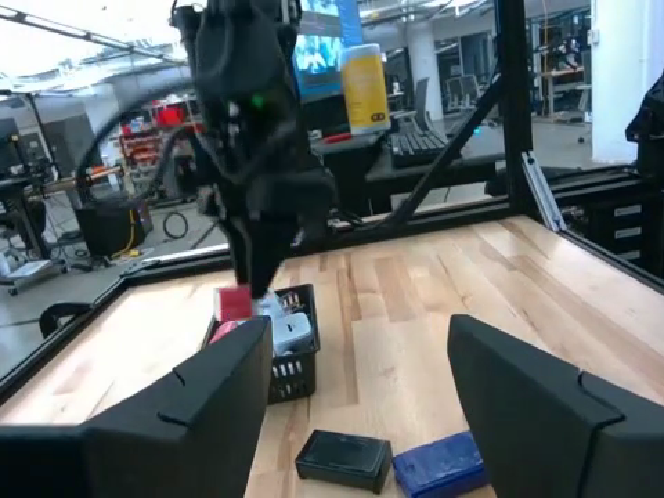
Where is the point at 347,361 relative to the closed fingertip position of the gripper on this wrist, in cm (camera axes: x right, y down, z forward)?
(0.8, 9.0, 32.8)

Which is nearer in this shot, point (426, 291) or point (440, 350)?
point (440, 350)

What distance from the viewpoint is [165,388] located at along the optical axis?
6.8 cm

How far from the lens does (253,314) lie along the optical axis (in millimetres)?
431

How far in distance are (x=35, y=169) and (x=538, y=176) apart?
13.086 feet

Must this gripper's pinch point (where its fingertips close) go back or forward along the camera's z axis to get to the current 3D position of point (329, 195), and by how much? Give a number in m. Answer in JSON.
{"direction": "forward", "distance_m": 0.237}

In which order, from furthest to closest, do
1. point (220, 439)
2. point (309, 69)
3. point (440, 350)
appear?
point (309, 69) > point (440, 350) > point (220, 439)

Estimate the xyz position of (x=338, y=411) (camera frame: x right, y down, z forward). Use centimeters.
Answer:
(0.5, 13.5, 37.1)

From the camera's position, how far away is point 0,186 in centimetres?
337.0

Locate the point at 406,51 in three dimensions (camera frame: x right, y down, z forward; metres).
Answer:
(0.656, -1.751, 4.004)

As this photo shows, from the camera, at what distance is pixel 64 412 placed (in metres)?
0.439

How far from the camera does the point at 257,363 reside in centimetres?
8.8

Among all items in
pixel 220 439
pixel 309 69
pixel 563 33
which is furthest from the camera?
pixel 563 33

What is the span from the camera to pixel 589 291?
48.1cm

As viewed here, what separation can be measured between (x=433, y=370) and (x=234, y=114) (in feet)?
0.897

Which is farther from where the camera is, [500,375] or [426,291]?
[426,291]

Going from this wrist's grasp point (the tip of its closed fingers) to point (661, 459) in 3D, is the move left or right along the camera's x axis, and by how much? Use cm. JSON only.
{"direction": "right", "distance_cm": 2.8}

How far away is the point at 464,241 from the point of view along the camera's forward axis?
27.28 inches

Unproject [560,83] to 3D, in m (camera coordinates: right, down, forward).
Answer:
(2.198, -1.587, 4.339)

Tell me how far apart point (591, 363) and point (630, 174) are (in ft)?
1.757

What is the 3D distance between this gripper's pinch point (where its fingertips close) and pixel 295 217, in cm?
25.6

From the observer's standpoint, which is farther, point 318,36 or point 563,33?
point 563,33

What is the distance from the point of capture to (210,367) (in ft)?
0.246

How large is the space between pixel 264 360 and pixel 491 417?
0.046m

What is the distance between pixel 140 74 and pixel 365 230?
438.8 cm

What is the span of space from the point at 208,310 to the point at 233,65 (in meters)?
0.393

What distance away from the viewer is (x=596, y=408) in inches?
2.46
